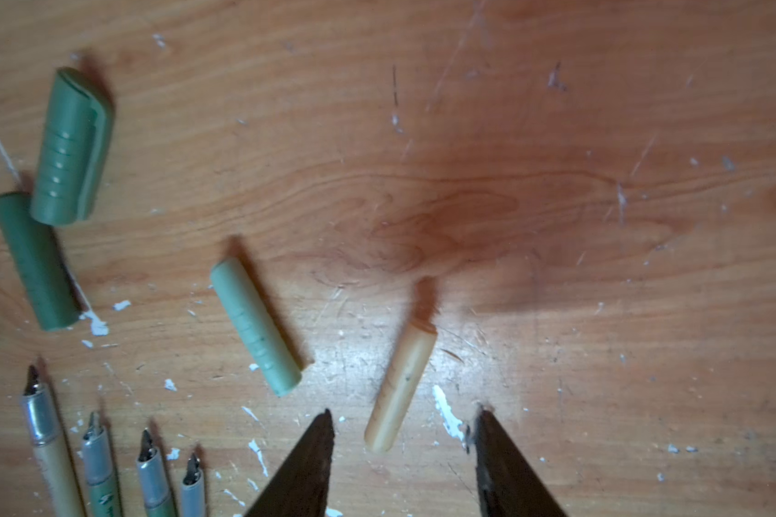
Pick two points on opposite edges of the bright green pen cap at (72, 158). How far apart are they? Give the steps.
Physical span: about 5.8 cm
Edge pixels: (60, 225), (87, 78)
Span in the image = sqrt((87 - 60)^2 + (225 - 78)^2) = 149 px
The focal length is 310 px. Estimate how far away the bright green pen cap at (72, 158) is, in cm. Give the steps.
Depth = focal length * physical span / span in the image = 310 * 5.8 / 149 = 12.1 cm
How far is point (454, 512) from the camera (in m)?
0.152
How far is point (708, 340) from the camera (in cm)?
11.1
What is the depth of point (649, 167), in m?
0.099
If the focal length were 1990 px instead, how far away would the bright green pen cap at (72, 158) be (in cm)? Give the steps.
Depth = focal length * physical span / span in the image = 1990 * 5.8 / 149 = 77.5 cm
